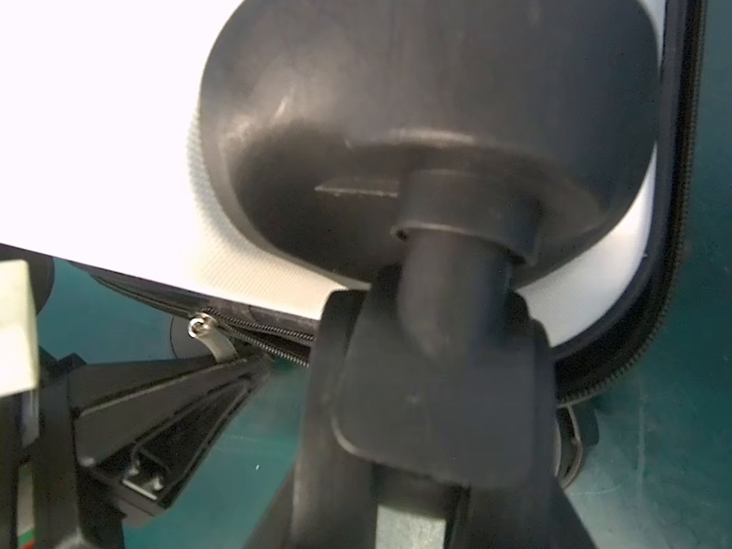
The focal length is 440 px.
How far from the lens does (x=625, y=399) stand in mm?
217

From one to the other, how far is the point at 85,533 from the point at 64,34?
15.6cm

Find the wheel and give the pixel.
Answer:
[425, 401]

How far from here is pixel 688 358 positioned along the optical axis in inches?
8.11

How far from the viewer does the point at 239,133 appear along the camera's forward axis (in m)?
0.08

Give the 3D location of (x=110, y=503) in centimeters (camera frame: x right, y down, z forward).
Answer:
(-10.0, 8.4, 19.1)

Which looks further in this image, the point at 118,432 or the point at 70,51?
the point at 118,432

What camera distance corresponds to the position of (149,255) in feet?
0.40

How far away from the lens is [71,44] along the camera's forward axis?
13.5 centimetres

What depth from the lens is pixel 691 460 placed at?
0.20m

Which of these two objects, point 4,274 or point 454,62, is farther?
point 4,274

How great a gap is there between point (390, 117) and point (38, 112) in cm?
12.7

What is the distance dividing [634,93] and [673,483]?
209 mm

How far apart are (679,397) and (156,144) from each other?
24.2 centimetres

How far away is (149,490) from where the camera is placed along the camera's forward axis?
0.20 metres

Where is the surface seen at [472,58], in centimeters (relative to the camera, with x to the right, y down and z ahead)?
(1.6, -2.9, 6.0)

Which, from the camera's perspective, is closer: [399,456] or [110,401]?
[399,456]

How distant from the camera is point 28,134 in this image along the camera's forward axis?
137mm
